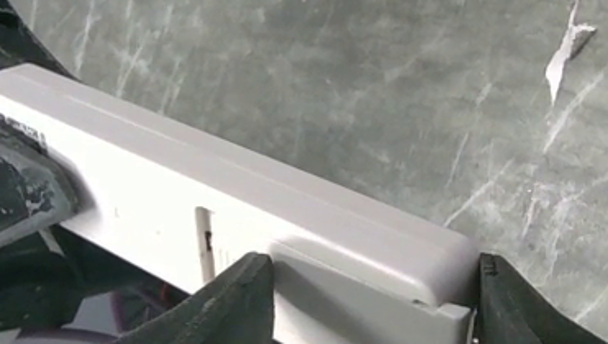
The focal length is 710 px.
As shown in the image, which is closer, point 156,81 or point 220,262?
point 220,262

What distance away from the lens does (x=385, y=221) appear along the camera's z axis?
0.141 metres

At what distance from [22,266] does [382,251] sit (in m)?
0.297

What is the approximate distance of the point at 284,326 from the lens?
0.524 feet

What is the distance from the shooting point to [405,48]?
325 millimetres

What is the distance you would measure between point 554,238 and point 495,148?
45mm

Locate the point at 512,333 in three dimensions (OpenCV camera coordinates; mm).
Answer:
(29, 22, 95)

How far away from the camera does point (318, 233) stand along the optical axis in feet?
0.464

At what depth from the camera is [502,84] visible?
0.949ft

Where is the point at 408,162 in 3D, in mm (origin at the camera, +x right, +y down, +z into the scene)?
(50, -4, 331)

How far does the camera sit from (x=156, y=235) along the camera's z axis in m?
0.175

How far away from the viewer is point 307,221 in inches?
5.69

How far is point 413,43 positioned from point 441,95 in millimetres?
28

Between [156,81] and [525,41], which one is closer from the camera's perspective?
[525,41]

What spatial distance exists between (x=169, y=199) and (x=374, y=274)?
0.055 meters

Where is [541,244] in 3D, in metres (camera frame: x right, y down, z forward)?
(0.099, 0.030, 0.284)

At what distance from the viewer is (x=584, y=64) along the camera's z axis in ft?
0.859

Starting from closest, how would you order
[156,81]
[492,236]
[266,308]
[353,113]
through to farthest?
[266,308]
[492,236]
[353,113]
[156,81]

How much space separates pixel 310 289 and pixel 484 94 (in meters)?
0.176

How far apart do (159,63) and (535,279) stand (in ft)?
0.943

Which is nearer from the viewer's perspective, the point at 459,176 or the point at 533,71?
the point at 533,71

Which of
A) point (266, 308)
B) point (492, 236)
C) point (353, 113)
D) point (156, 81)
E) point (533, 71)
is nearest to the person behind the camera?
point (266, 308)

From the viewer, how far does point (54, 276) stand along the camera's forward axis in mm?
399
